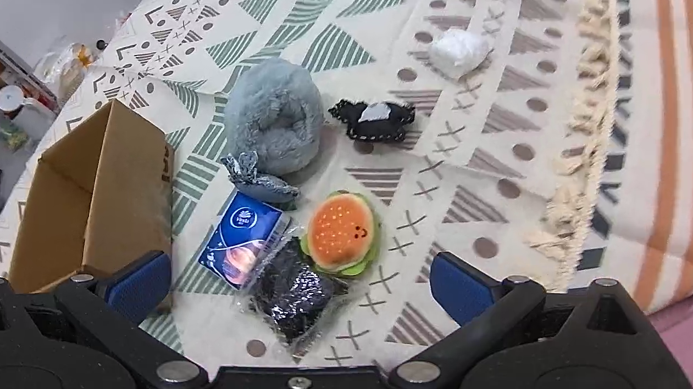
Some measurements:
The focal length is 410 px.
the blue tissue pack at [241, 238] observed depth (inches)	12.3
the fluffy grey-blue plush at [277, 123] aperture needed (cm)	7.5
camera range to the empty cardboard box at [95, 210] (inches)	11.4
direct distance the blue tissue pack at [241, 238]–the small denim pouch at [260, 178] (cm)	5.1
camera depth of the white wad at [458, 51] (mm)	312
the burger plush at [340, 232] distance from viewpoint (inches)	10.9
